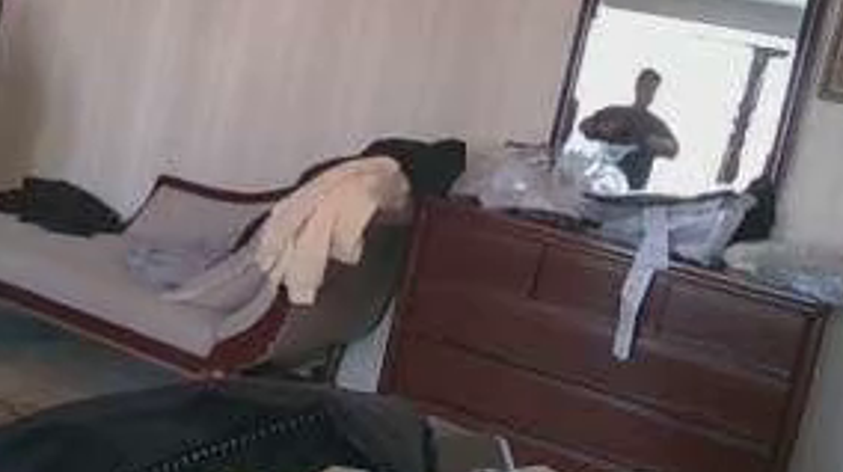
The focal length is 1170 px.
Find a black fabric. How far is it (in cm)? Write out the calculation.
Location: (51, 206)
Endpoints: (4, 193), (122, 222)
Size in the image = sqrt((122 - 4)**2 + (222 - 193)**2) = 122 px
Actual size ~ 46.9 cm
Distance = focal length * actual size / size in the image = 1170 * 46.9 / 122 = 449.8 cm
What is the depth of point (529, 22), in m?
3.810
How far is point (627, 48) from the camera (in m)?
3.616
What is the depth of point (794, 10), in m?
3.414
